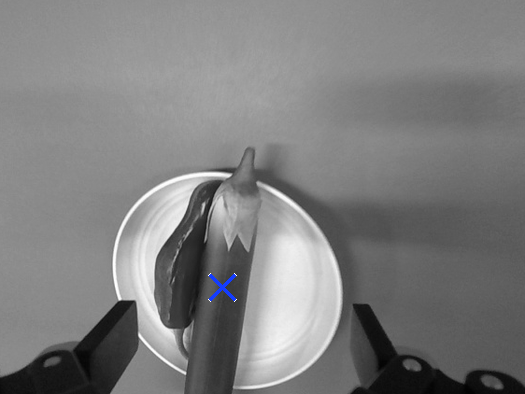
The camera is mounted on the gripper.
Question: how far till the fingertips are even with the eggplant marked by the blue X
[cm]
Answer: ~9.5 cm

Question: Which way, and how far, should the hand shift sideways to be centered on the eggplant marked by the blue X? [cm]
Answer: left by 2.2 cm

